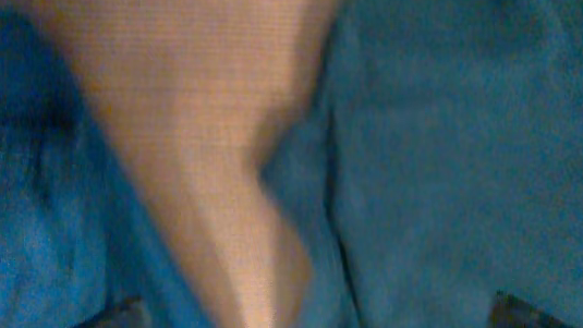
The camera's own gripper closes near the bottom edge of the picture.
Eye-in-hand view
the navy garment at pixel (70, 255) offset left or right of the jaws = 10 cm to the left
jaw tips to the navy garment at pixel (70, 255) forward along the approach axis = 4 cm
